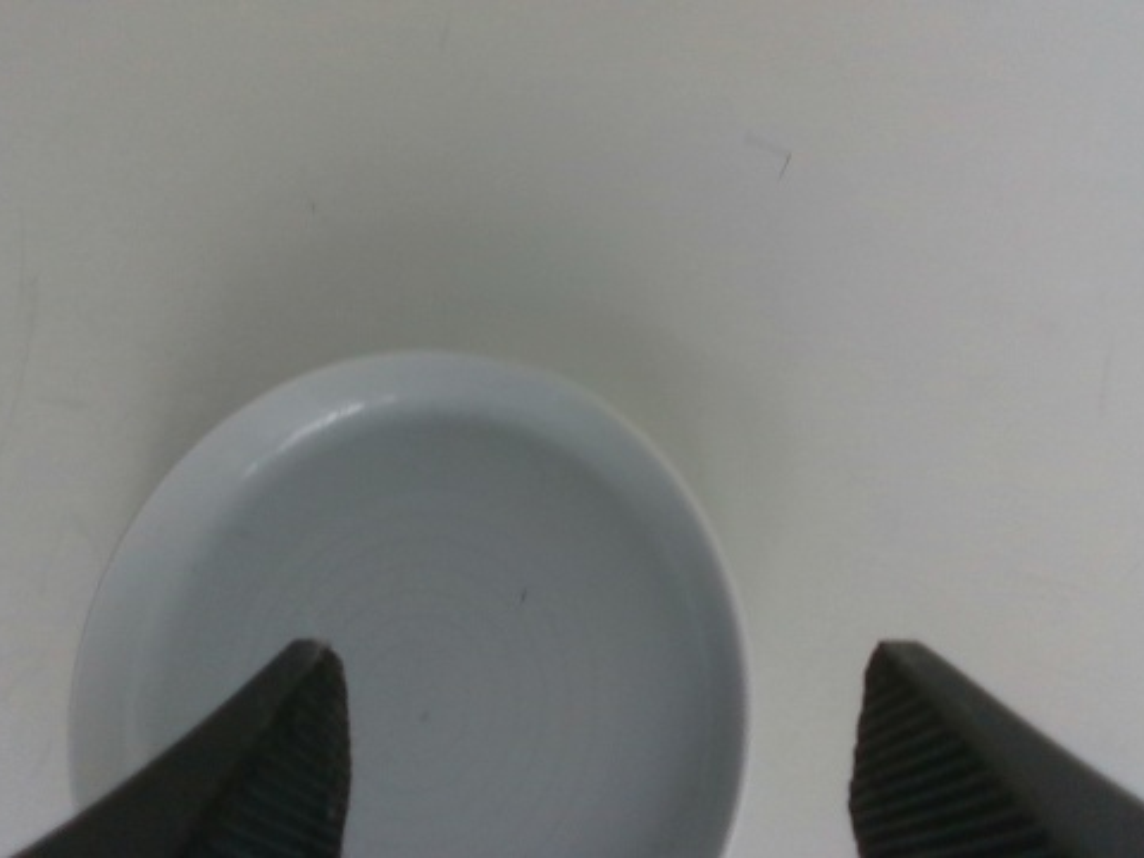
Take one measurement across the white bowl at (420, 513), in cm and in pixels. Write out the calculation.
True size ≈ 15.7 cm
Edge pixels: (94, 605), (730, 605)
Size in pixels = 730 − 94 = 636 px
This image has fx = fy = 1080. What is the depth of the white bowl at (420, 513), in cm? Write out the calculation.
Distance from the camera = focal length × true size / size in pixels = 1080 × 15.7 / 636 = 26.7 cm
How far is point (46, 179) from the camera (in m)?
0.346
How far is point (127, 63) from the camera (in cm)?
34.7
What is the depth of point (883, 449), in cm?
27.8
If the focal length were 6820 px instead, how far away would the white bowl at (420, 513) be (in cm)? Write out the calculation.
Distance from the camera = focal length × true size / size in pixels = 6820 × 15.7 / 636 = 168.4 cm
